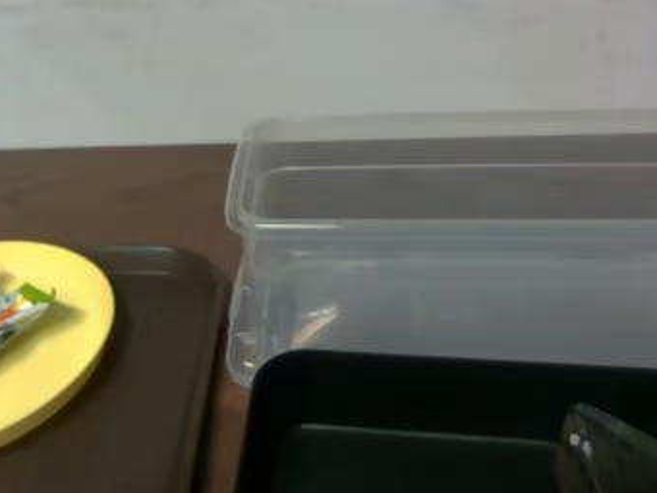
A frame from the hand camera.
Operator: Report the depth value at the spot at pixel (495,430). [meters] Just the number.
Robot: 0.312
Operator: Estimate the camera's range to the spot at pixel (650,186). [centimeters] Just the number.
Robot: 41.3
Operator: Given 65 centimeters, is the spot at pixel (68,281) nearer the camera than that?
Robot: Yes
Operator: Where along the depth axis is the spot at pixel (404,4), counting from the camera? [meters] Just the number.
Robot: 0.557
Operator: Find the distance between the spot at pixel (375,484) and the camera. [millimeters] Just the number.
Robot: 286
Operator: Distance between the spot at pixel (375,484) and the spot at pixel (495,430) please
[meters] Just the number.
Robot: 0.065
